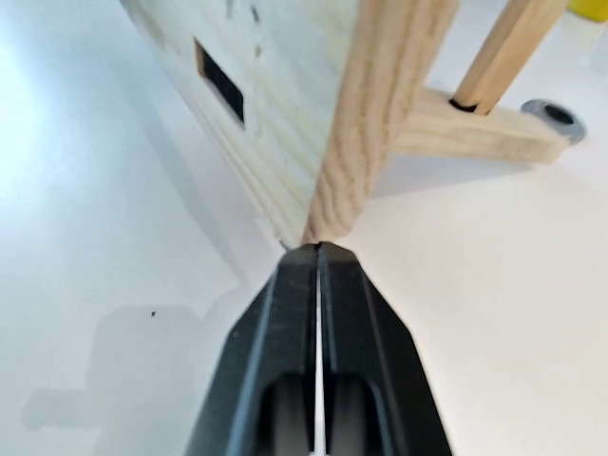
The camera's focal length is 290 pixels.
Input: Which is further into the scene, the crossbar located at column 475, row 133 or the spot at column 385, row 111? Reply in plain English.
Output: The crossbar located at column 475, row 133, by depth.
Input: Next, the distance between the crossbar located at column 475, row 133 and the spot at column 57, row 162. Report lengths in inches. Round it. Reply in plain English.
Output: About 11 inches, straight-line.
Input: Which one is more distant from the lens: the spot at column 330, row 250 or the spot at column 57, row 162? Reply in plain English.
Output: The spot at column 57, row 162 is further away.
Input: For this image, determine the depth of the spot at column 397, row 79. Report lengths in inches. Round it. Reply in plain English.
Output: About 3 inches from the camera.
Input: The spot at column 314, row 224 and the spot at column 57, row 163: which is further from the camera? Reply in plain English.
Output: The spot at column 57, row 163 is further.
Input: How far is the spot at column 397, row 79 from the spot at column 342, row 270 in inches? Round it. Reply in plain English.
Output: Somewhere around 2 inches.
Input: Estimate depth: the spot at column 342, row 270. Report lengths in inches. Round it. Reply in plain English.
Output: Approximately 3 inches.
